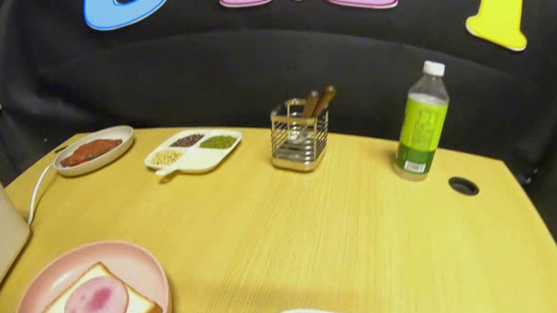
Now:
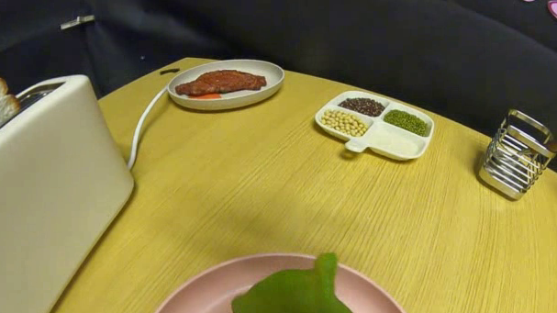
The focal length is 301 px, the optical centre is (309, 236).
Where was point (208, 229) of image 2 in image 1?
[69, 246]
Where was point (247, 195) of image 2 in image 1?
[93, 221]
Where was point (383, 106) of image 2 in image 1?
[202, 136]
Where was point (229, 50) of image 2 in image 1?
[105, 121]
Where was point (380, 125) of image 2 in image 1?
[192, 151]
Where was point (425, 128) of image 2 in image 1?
[231, 142]
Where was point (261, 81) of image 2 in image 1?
[118, 143]
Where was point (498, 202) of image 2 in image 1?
[291, 177]
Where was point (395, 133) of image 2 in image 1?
[202, 153]
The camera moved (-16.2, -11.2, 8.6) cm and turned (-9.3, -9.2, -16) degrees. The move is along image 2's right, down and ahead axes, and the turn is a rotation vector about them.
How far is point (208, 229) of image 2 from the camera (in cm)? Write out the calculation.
In image 1: (69, 246)
Lens distortion: too large to triangulate
Estimated depth ~ 26.1 cm
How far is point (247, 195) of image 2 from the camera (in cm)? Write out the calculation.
In image 1: (93, 221)
Lens distortion: too large to triangulate
Estimated depth ~ 29.5 cm
